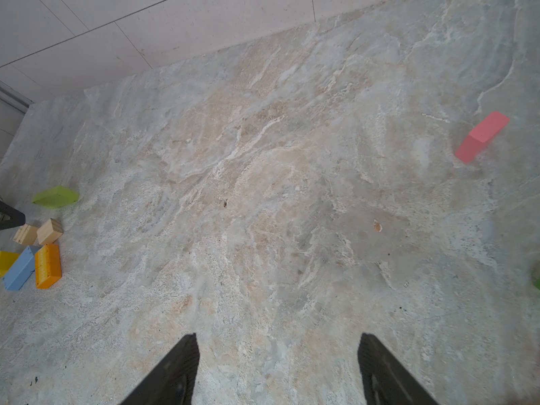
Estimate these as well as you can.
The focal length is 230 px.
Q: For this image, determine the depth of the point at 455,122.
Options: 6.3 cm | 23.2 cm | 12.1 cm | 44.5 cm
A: 23.2 cm
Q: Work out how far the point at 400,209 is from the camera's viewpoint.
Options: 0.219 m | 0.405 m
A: 0.219 m
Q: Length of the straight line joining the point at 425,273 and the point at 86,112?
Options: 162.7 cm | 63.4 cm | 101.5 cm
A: 63.4 cm
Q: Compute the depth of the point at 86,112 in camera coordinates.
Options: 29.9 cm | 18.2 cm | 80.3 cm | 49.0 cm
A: 49.0 cm
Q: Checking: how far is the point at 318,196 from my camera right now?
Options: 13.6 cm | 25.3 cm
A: 25.3 cm
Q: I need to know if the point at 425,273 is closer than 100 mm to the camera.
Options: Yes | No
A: No
